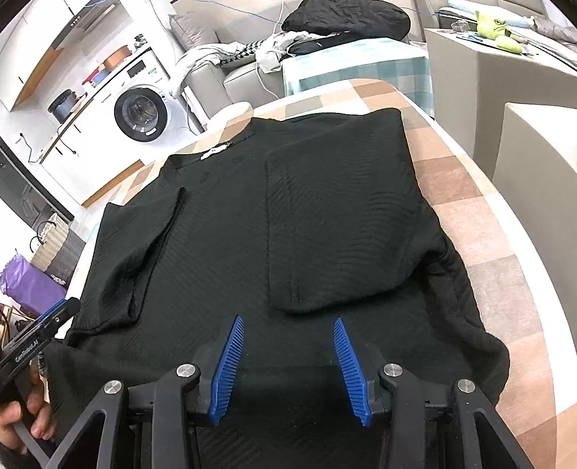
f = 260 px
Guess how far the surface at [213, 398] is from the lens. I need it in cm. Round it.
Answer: About 6 cm from the camera.
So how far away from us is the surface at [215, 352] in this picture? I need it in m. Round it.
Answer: The camera is 0.08 m from the surface at [215, 352].
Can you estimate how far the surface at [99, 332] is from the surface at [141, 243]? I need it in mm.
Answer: My estimate is 142 mm.
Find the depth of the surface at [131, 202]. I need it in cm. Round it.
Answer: It's about 43 cm away.
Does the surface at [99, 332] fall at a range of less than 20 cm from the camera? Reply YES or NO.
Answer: NO.
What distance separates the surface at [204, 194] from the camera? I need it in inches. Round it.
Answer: Looks like 14 in.
